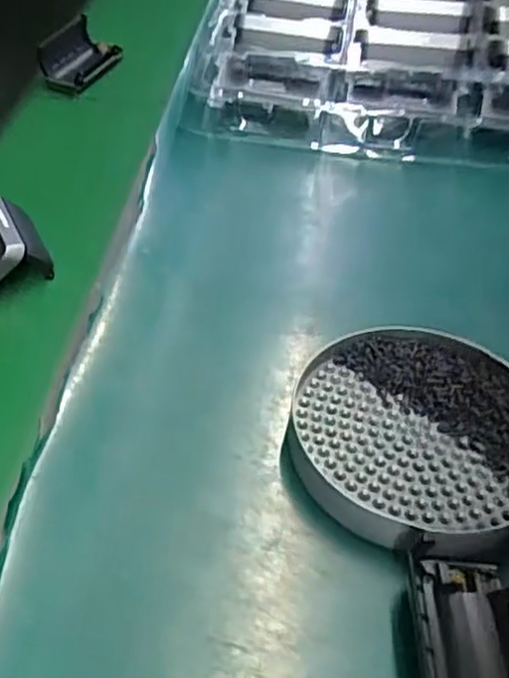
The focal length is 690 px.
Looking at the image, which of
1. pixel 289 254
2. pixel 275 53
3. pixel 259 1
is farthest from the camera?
pixel 259 1

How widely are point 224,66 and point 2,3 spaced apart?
828 mm

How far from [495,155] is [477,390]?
23.5 cm

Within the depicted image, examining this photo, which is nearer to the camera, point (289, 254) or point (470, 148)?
point (289, 254)

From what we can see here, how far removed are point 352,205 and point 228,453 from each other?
0.218m

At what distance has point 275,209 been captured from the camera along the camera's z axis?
0.464 m

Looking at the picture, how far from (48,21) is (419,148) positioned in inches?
36.22

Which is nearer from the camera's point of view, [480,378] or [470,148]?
[480,378]

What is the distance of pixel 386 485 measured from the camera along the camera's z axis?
1.007ft

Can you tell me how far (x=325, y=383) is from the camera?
1.136ft

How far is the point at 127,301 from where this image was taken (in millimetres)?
388

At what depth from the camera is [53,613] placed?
0.830ft

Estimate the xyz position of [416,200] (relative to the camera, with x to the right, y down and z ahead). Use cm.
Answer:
(10.0, -8.7, 48.4)

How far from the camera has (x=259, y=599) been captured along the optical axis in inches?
10.77

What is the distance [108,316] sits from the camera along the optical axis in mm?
375

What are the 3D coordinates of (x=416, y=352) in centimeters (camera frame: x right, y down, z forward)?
(7.6, 0.9, 35.8)

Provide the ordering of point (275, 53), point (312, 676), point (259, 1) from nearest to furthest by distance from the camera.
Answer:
point (312, 676)
point (275, 53)
point (259, 1)

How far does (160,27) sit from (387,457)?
77.7 cm

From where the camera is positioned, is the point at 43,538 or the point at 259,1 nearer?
the point at 43,538

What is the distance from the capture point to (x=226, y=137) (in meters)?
0.515

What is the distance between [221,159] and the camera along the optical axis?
1.643 feet

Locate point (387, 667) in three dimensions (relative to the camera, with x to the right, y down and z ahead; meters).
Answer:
(0.049, 0.126, 0.261)

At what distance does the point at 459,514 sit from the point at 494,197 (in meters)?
0.262
